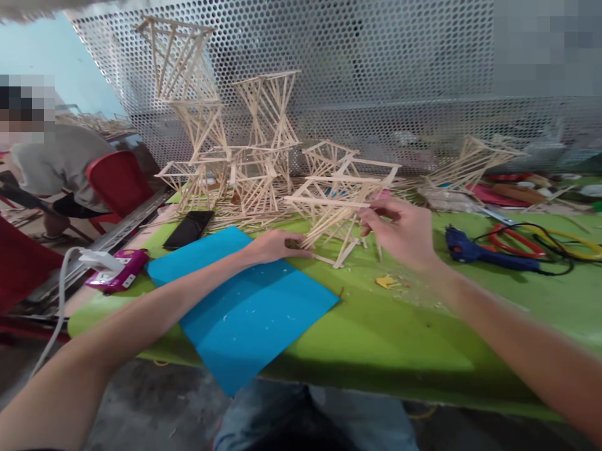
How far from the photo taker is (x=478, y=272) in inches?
15.76

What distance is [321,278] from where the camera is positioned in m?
0.353

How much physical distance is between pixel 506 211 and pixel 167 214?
2.801 ft

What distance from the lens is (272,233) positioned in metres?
0.349

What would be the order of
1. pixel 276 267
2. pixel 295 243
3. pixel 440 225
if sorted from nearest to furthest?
pixel 276 267, pixel 295 243, pixel 440 225

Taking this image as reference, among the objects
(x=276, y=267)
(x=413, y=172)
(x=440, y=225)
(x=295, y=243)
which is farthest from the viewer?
(x=413, y=172)

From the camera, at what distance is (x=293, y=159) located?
0.670m

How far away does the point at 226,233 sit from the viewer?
42.1 centimetres

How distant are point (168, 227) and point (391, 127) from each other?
0.802m

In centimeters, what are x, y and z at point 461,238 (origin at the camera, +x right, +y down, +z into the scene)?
(30.2, 3.4, 44.4)

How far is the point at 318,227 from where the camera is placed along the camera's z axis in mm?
376

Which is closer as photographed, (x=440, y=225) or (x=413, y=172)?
(x=440, y=225)

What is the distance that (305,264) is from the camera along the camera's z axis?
378 mm

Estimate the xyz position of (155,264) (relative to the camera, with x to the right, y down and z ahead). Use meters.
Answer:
(-0.283, 0.103, 0.339)

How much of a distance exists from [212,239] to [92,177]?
1.087 m

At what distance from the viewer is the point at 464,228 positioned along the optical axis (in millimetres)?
508

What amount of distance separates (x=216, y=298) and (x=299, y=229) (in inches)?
10.01

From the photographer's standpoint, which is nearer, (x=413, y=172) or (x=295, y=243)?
(x=295, y=243)

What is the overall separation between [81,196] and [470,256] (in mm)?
1654

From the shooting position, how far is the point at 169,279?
12.43 inches

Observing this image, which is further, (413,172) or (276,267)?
(413,172)

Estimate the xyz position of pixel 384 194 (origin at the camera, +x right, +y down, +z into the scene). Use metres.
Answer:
(0.234, -0.118, 0.626)

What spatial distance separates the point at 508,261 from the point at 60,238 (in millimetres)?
2501
